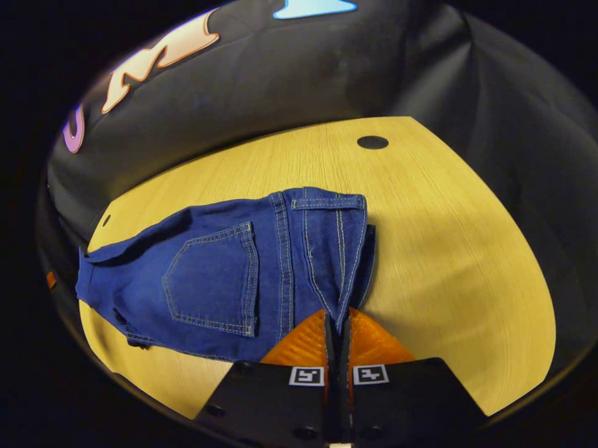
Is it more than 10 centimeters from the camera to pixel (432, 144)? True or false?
true
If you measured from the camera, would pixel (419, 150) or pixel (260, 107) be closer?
pixel (419, 150)
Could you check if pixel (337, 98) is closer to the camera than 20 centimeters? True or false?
false
